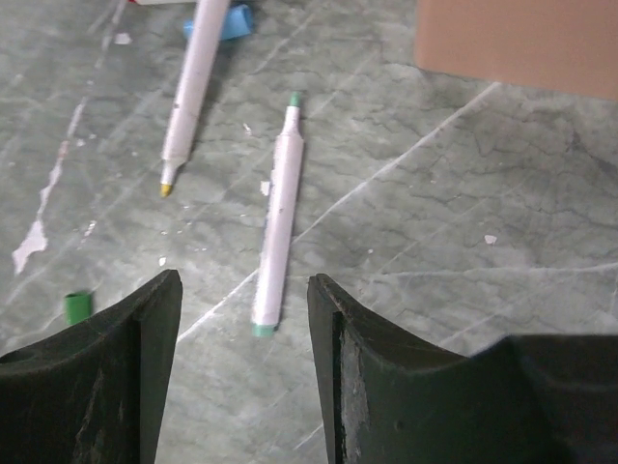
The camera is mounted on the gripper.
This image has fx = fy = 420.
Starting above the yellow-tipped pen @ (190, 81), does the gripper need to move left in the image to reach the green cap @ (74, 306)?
Yes
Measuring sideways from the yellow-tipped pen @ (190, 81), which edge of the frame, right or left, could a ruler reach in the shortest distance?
Left
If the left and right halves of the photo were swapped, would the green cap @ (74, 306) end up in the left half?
No
